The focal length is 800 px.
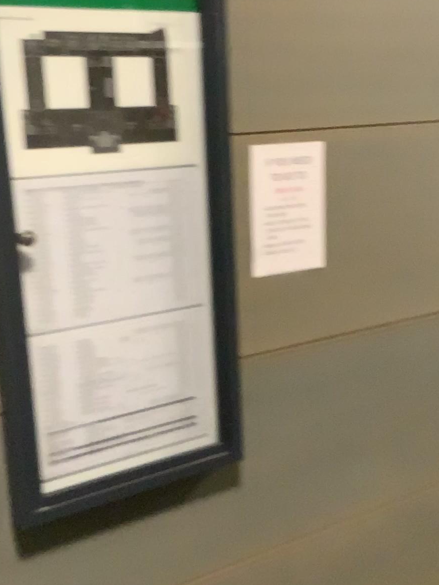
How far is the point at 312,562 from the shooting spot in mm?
2068

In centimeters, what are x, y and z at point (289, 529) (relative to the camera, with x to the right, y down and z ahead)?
(18, 59, 201)

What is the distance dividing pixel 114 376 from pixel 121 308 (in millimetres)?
142

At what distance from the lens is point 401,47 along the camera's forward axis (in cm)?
198

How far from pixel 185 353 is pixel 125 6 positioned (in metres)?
0.72

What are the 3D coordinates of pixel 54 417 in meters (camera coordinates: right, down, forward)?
(-0.33, 0.25, 1.60)

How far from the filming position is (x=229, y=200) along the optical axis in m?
1.70

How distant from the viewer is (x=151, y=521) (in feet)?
5.81

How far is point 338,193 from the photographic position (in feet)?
6.33

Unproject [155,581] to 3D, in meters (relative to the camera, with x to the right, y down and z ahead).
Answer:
(-0.14, 0.65, 1.80)

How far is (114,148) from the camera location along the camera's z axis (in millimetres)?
1587

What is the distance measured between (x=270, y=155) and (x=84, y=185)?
0.46 metres

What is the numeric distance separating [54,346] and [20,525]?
0.36 metres

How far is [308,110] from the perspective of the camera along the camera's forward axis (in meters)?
1.85

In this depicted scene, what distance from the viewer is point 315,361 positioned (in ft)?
6.46

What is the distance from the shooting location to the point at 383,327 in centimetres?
208
